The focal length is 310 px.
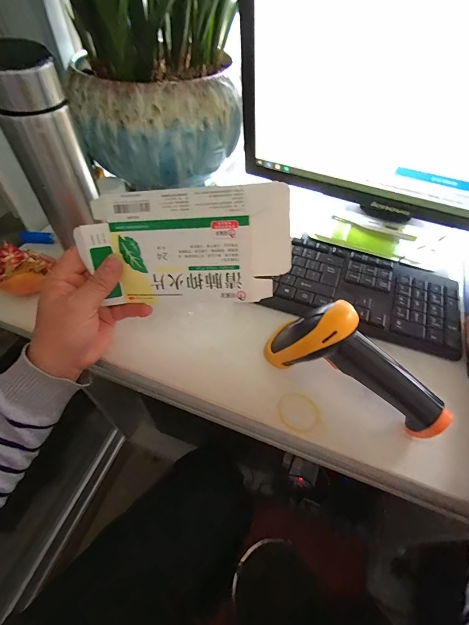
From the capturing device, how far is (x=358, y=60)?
1.286 feet

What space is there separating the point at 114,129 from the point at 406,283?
41.1cm

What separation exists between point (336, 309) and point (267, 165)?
29.2cm

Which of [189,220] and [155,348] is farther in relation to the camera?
[155,348]

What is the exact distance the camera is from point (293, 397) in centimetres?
31.2

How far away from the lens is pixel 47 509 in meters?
0.805

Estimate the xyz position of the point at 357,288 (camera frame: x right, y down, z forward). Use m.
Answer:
(0.155, -0.030, 0.388)

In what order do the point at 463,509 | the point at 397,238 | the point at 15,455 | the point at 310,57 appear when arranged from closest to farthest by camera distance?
the point at 463,509
the point at 15,455
the point at 310,57
the point at 397,238

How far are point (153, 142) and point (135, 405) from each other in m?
0.816

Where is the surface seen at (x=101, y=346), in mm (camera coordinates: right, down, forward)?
(-138, 35, 319)

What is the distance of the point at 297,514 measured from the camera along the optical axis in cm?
85.6

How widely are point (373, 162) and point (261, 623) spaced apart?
3.490ft

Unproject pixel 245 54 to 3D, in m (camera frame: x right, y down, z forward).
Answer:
(0.013, -0.298, 0.356)

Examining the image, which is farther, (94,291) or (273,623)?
(273,623)

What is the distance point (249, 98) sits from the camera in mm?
395

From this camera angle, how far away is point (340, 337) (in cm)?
26.6

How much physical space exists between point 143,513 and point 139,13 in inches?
26.93

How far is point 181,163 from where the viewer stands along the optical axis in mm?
409

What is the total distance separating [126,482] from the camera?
3.051ft

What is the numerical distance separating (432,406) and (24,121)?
42.4 centimetres

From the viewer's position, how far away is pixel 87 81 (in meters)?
0.365

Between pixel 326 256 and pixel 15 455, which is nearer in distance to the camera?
pixel 15 455

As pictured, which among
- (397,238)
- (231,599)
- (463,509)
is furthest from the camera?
(231,599)
